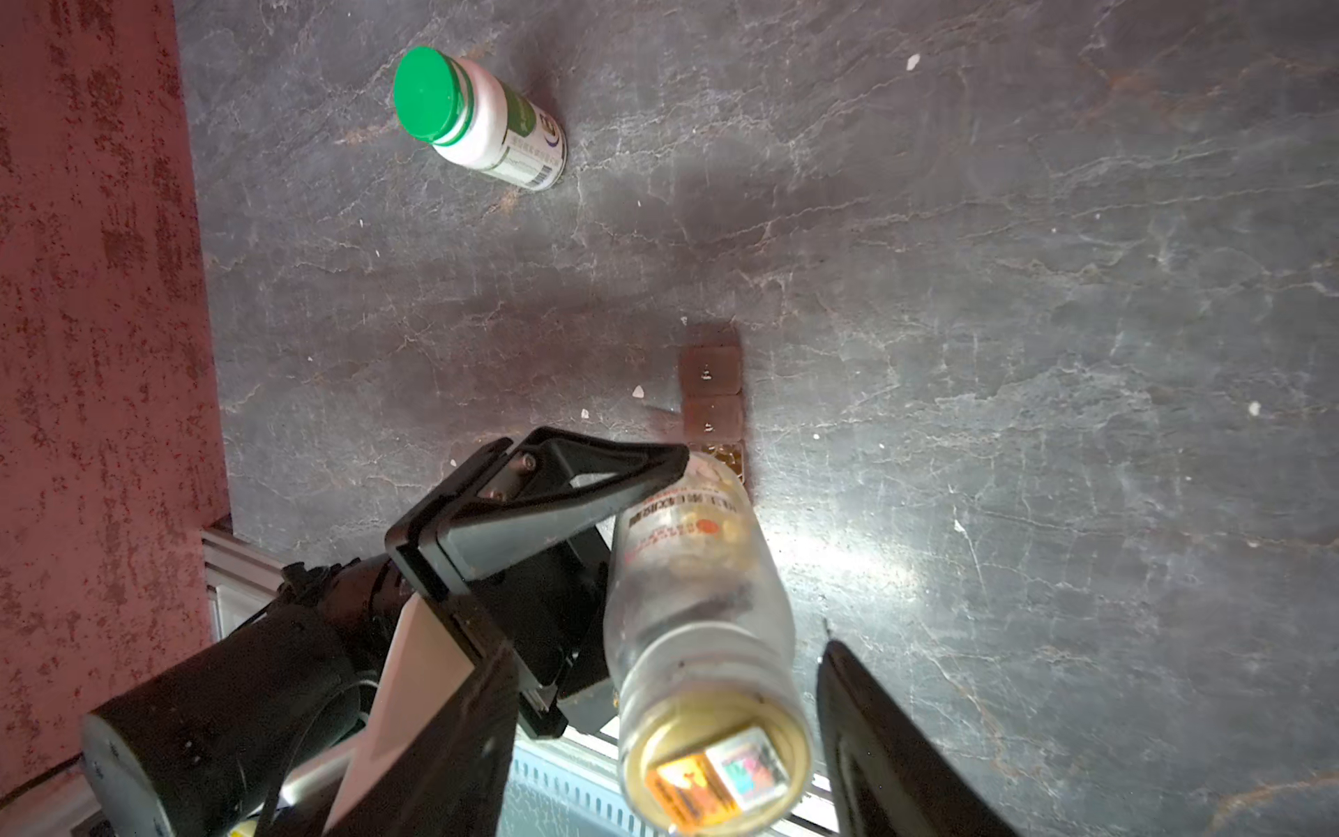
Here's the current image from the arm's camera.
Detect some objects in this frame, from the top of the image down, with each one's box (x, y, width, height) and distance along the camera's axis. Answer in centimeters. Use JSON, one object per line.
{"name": "white bottle green cap", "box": [393, 46, 81, 100], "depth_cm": 23.9}
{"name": "brown rectangular block", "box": [679, 345, 63, 53], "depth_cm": 29.8}
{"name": "brown rectangular block", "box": [689, 442, 59, 44], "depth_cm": 30.9}

